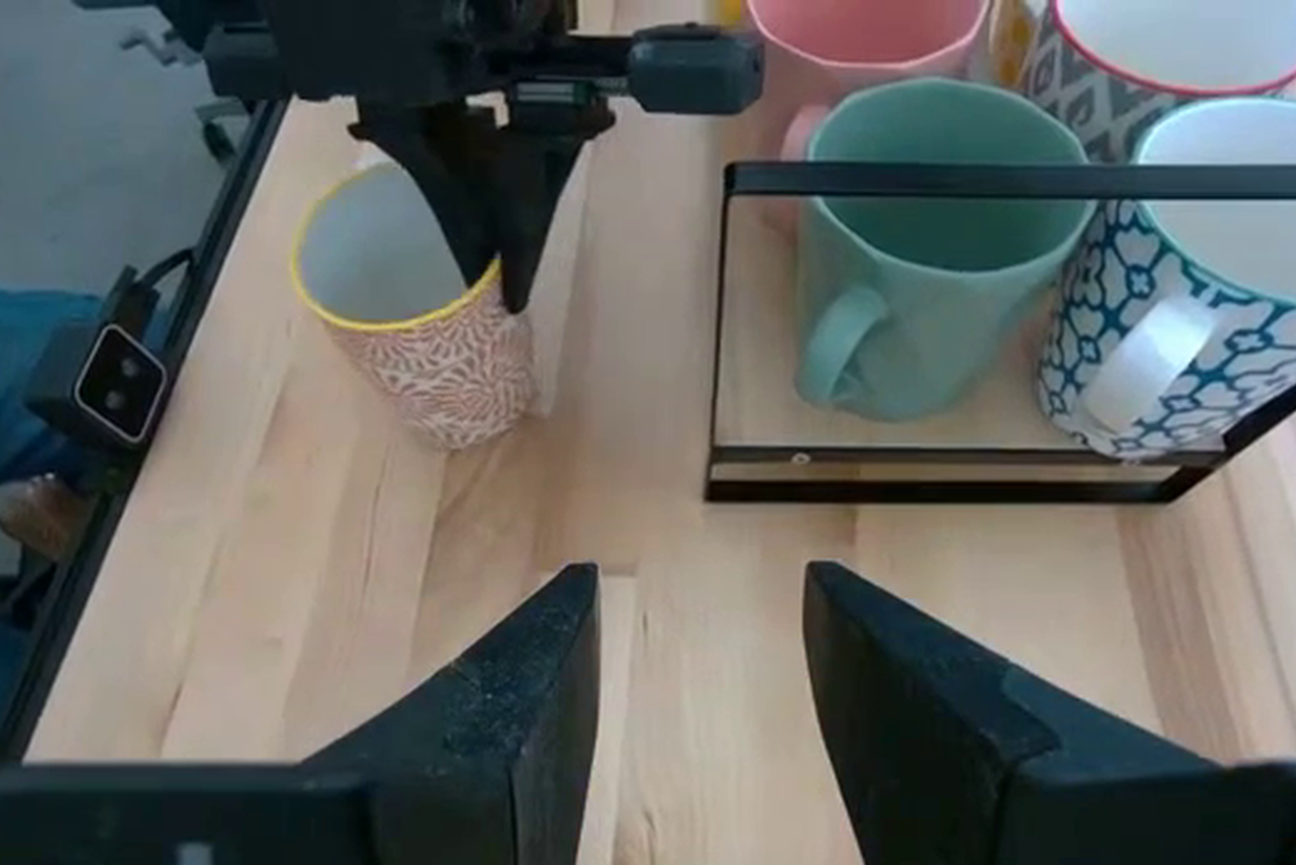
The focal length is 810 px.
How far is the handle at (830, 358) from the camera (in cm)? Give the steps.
True span ≈ 3.9 cm
Edges: (810, 399), (869, 286)
Span in the image = √((869 - 810)² + (399 - 286)²) = 127 px
Distance = focal length · true span / span in the image = 810 · 3.9 / 127 = 24.9 cm
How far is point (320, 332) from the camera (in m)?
0.415
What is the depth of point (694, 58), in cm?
21.9
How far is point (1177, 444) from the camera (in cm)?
29.2
